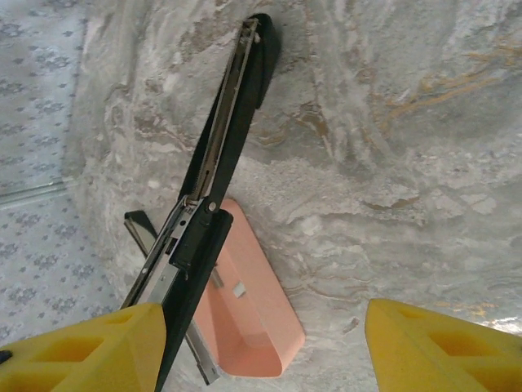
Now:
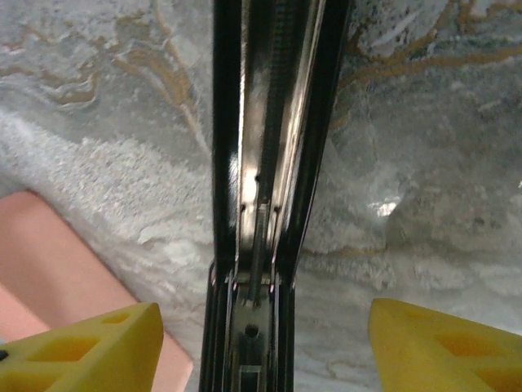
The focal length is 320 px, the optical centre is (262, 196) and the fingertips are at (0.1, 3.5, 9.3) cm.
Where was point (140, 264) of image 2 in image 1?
[284, 241]
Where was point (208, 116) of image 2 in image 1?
[333, 139]
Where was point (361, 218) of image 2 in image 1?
[405, 180]
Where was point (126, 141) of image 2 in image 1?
[293, 158]
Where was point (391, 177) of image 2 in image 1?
[414, 154]
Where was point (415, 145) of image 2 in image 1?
[420, 137]
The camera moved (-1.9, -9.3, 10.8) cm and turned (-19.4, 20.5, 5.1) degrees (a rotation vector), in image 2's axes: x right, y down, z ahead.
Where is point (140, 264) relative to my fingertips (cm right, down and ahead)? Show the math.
Same point in image 1: (284, 241)
Lens distortion: small
Corrected for the turn = (284, 241) rotated by (19.4, -20.5, -5.1) degrees = (164, 133)
Shift in y = 133 - 264 = -131 px
Pixels from centre = 133 - 196 = -63 px
Depth = (focal length * move down - pixels from centre * move ahead) / shift = (320 * (-9.3) - (-63) * 10.8) / (-131) = (-2976 - (-680.4)) / (-131) = -2295.6 / (-131) = 17.5 cm
Right of the camera = (x - centre x) * depth / focal length = (140 - 262) * 17.5 / 320 = -6.7 cm
Down from the camera = (y - centre y) * depth / focal length = (264 - 196) * 17.5 / 320 = 3.7 cm
From the fingertips = (right, down, depth) - fingertips = (-6.7, 3.7, 17.5) - (0.1, 3.5, 9.3) = (-6.8, 0.2, 8.2) cm
Between the fingers? no
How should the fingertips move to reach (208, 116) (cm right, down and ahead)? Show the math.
Same point in image 1: (333, 139)
Lens distortion: small
Corrected for the turn = (333, 139) rotated by (19.4, -20.5, -5.1) degrees = (206, 14)
Shift in y = 14 - 116 = -102 px
Pixels from centre = 14 - 196 = -182 px
Depth = (focal length * move down - pixels from centre * move ahead) / shift = (320 * (-9.3) - (-182) * 10.8) / (-102) = (-2976 - (-1965.6)) / (-102) = -1010.4 / (-102) = 9.9 cm
Right of the camera = (x - centre x) * depth / focal length = (208 - 262) * 9.9 / 320 = -1.7 cm
Down from the camera = (y - centre y) * depth / focal length = (116 - 196) * 9.9 / 320 = -2.5 cm
From the fingertips = (right, down, depth) - fingertips = (-1.7, -2.5, 9.9) - (0.1, 3.5, 9.3) = (-1.8, -6.0, 0.6) cm
Between the fingers? no
